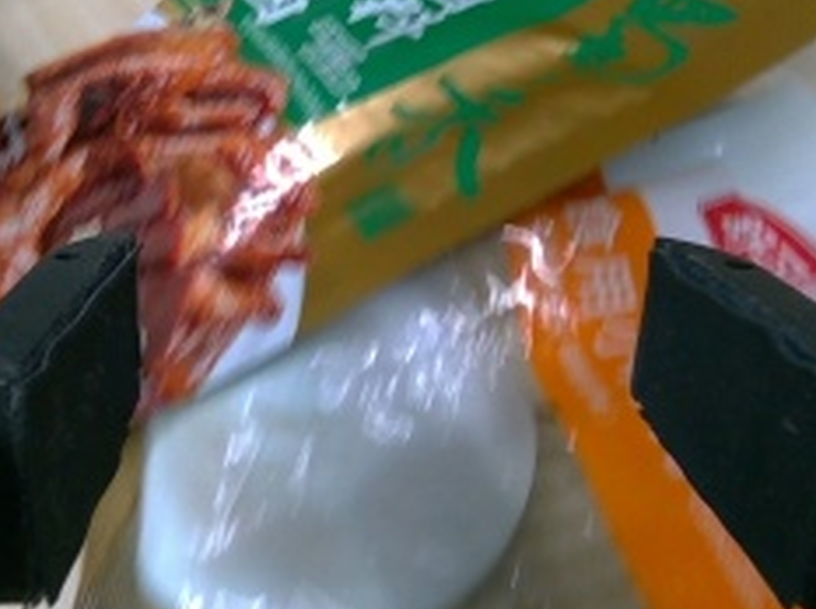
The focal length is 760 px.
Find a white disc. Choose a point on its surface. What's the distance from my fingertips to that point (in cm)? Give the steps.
Where the fingertips would meet: pixel (373, 282), depth ≈ 11.2 cm
White disc: pixel (362, 488), depth ≈ 14.3 cm
Forward = object depth - fingertip depth = 14.3 - 11.2 = 3.1 cm
Right of the fingertips ≈ 0.0 cm
Down from the fingertips ≈ 4.1 cm
Total distance = √(forward² + right² + down²) = √(3.1² + 0.0² + 4.1²) = 5.1 cm
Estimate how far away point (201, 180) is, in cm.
19.5
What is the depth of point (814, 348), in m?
0.070
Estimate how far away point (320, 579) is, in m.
0.131
